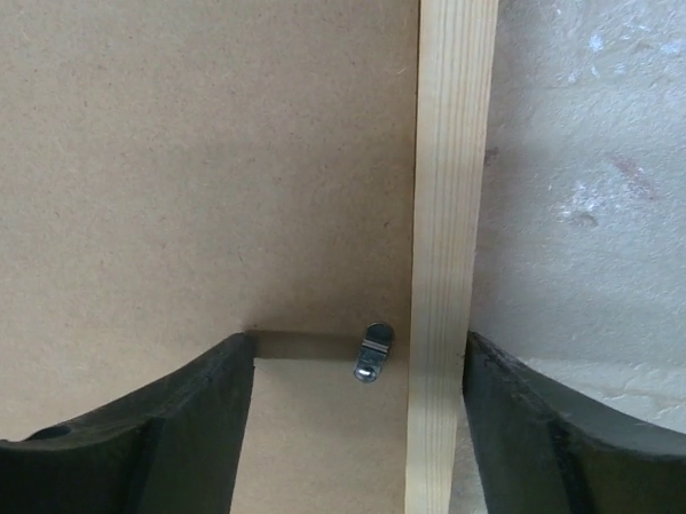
I need to know which is nearer the camera, the spot at pixel x=569, y=294 or the spot at pixel x=488, y=387. the spot at pixel x=488, y=387
Estimate how far the spot at pixel x=568, y=450 lies from the spot at pixel x=265, y=53 in the physical scene. Give it in inches. 4.1 inches
Does the camera see the spot at pixel x=265, y=53 at a greater distance than the spot at pixel x=568, y=450? (yes/no) yes
